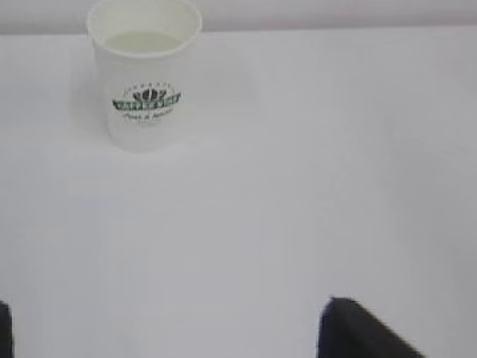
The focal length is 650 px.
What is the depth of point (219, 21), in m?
0.710
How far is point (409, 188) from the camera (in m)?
0.546
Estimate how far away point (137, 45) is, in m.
0.526
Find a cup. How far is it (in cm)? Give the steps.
Location: (143, 31)
Endpoints: (97, 69), (189, 69)
Span in the image = 189 - 97 = 92 px
True span ≈ 7.0 cm
Distance from the camera = focal length × true span / span in the image = 650 × 7.0 / 92 = 49.5 cm
